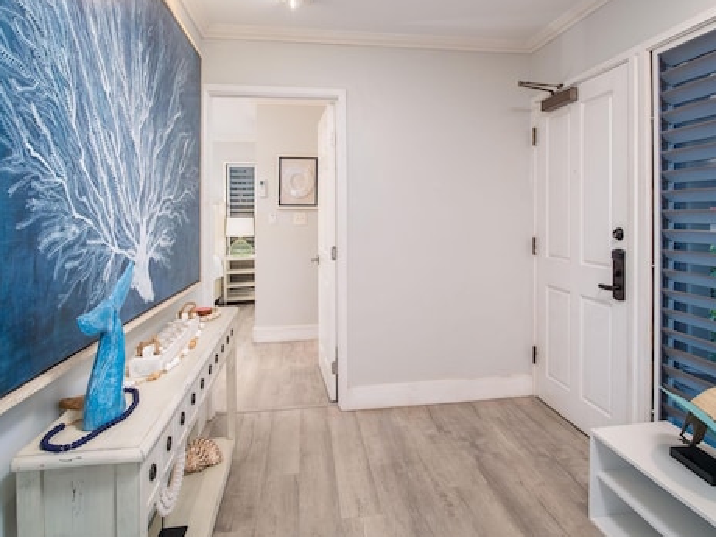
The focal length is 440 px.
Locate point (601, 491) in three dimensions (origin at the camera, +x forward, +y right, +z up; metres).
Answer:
(1.88, 1.02, -0.92)

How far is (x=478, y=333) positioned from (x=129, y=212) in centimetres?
234

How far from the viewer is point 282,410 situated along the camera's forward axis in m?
3.05

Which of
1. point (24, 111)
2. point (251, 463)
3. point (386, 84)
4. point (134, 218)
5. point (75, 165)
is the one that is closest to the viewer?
point (24, 111)

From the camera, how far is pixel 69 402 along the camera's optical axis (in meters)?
1.21

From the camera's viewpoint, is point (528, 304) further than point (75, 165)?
Yes

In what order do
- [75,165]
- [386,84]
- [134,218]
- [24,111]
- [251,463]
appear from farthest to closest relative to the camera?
[386,84]
[251,463]
[134,218]
[75,165]
[24,111]

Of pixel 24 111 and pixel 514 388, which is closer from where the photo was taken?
pixel 24 111

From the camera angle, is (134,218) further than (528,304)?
No

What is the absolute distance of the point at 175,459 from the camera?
4.58 ft

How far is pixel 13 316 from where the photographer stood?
968mm

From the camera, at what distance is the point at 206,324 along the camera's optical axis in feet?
6.92

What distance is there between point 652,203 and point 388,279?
5.24ft

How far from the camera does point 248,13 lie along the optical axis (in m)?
2.54

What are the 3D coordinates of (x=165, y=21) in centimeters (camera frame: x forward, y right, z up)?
(193, -85, 110)

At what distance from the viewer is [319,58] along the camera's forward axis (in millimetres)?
2809

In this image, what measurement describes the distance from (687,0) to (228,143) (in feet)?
21.3

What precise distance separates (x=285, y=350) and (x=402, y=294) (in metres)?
1.79

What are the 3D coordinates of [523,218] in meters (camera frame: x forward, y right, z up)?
(3.05, 1.18, 0.36)

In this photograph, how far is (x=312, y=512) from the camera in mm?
2012

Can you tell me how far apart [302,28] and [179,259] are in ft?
5.42

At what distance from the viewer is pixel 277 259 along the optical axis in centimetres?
465

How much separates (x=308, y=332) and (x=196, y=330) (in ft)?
9.47
